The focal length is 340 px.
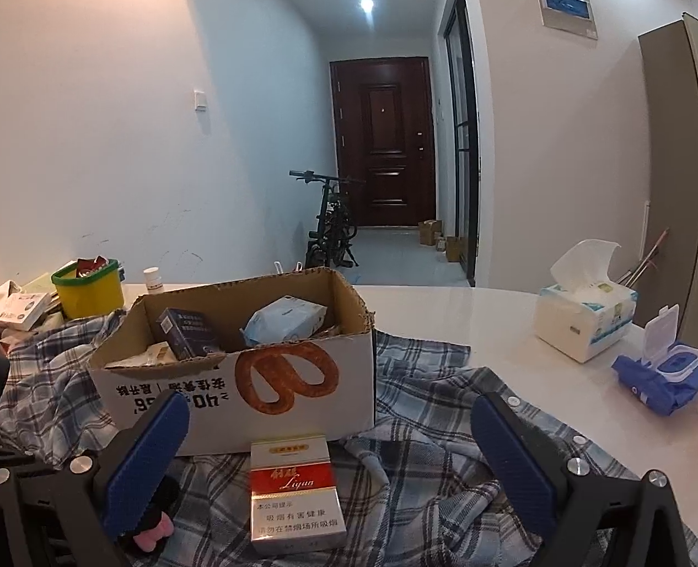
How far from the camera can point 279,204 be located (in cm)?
222.4

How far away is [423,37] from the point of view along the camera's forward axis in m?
3.229

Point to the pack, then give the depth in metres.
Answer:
(295, 495), 0.178 metres

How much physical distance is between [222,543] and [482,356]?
1.037ft

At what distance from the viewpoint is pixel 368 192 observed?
4.111 meters

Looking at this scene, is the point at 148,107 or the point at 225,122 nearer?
the point at 148,107

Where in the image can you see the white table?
(466, 313)

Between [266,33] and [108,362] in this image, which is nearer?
[108,362]

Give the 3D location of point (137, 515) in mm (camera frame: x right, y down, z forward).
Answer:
(-55, 61, 60)

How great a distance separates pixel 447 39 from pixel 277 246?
8.139 feet

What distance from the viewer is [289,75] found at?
2.272 meters

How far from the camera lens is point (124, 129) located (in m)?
0.826

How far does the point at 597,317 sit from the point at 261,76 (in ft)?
7.136

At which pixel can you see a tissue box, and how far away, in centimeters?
[585,322], 30.8 centimeters

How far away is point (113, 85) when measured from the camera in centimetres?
73.6

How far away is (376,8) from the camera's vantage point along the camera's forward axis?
245.1cm

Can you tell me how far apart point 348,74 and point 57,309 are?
4118 mm

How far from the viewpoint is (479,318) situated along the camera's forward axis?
1.444ft

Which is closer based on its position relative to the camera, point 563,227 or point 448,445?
point 448,445

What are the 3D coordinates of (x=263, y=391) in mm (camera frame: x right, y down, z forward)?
(-57, 72, 214)
